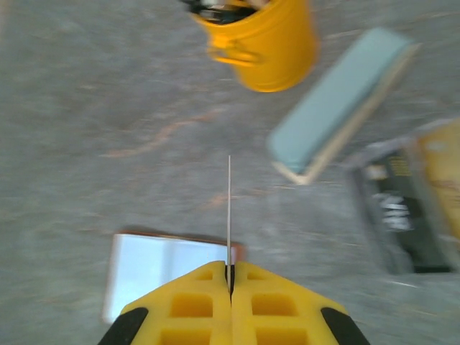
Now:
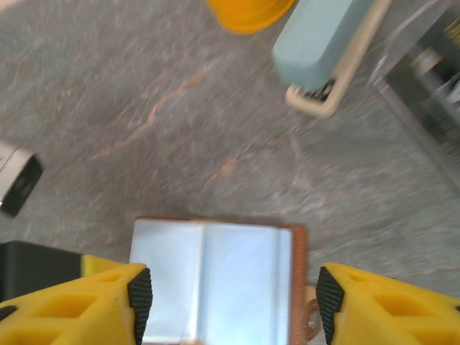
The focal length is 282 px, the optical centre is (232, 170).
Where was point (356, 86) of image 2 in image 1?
[329, 168]
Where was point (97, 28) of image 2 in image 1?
[126, 35]
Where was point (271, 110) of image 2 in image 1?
[261, 165]
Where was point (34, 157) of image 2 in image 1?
moved
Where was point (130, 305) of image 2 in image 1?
on the gripper
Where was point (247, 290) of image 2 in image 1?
hidden
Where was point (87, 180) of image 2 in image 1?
[94, 174]
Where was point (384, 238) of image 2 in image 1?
[318, 288]
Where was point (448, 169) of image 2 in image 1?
[373, 252]
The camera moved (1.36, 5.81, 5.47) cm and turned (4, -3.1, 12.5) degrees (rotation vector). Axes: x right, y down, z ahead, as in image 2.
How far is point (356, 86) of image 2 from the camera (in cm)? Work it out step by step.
Match in image 1: (329, 168)
Lens distortion: small
Without the rotation = (329, 168) rotated by (-4, 3.1, -12.5) degrees = (346, 165)
Parallax in y = 165 - 86 = 79 px
Pixels from centre = 165 - 170 = -5 px
Depth = (focal length * move down - pixels from centre * move ahead) / parallax = (282 * 5.81 - (-5) * 5.47) / 79 = (1638.42 - (-27.35)) / 79 = 1665.77 / 79 = 21.1 cm
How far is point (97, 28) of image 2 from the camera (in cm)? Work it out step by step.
Match in image 1: (126, 35)
Lens distortion: small
Without the rotation = (126, 35) rotated by (-4, 3.1, -12.5) degrees = (122, 84)
Parallax in y = 84 - 28 = 56 px
Pixels from centre = 84 - 170 = -86 px
Depth = (focal length * move down - pixels from centre * move ahead) / parallax = (282 * 5.81 - (-86) * 5.47) / 56 = (1638.42 - (-470.42)) / 56 = 2108.84 / 56 = 37.7 cm
